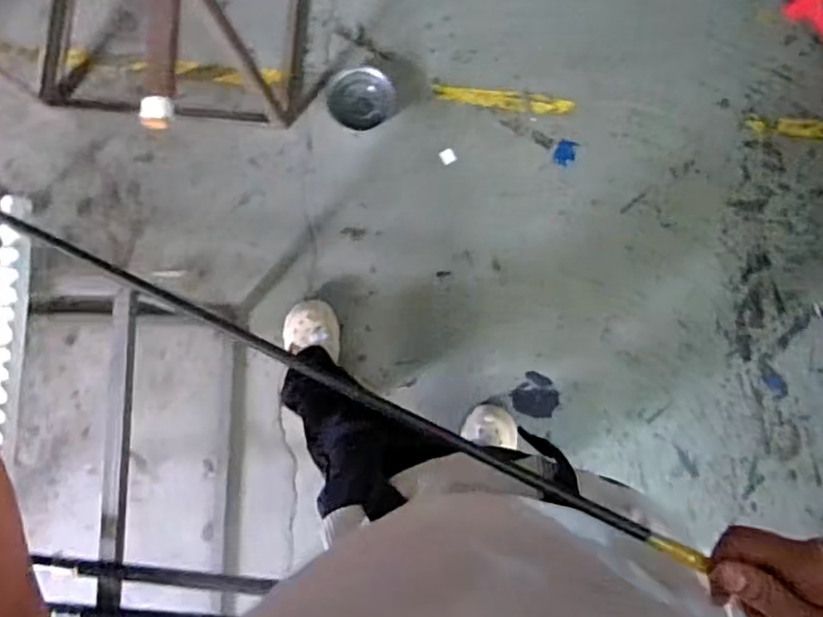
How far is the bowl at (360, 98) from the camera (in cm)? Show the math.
Endpoints: (325, 98), (397, 98)
Real size ~ 15.7 cm
Size in the image = 397 - 325 = 72 px
Focal length ~ 640 px
Depth = focal length * real size / size in the image = 640 * 15.7 / 72 = 139.6 cm
